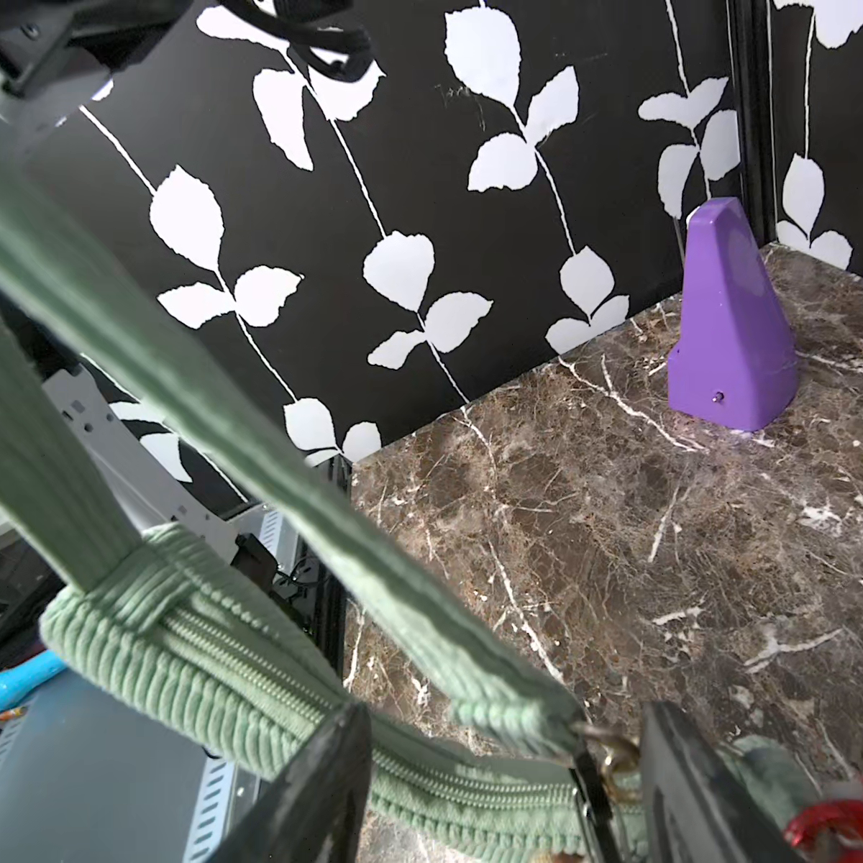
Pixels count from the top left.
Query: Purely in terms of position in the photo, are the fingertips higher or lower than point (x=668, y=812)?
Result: higher
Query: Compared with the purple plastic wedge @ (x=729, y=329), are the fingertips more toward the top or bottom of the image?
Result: bottom
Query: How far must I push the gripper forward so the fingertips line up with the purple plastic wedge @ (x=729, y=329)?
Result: 37.5 cm
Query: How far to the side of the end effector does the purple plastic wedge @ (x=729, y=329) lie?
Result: right by 20.7 cm
